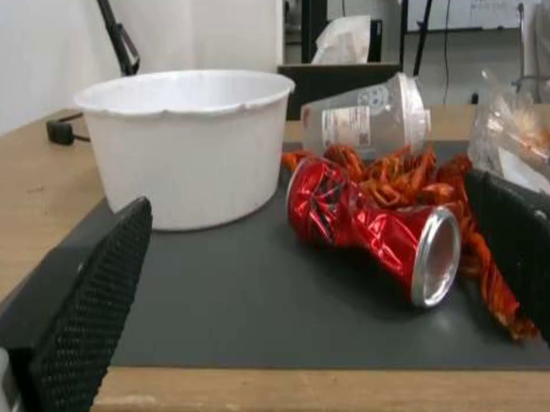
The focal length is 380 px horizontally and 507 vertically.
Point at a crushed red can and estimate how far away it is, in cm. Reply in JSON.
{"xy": [414, 242], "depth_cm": 23.7}
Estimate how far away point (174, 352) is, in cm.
22.6
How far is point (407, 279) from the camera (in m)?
0.234
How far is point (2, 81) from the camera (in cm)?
81.2
